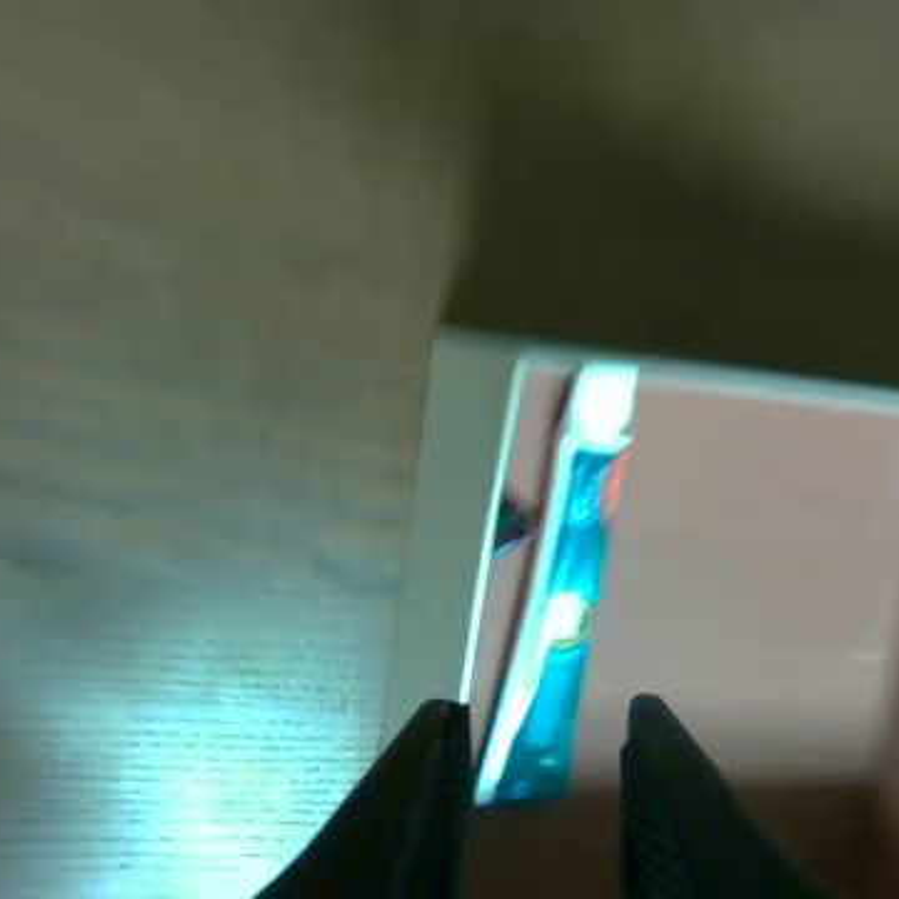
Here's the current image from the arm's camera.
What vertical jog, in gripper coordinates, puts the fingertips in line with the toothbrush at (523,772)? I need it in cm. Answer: down 13.4
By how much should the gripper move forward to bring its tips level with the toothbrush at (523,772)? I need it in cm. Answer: 11.6
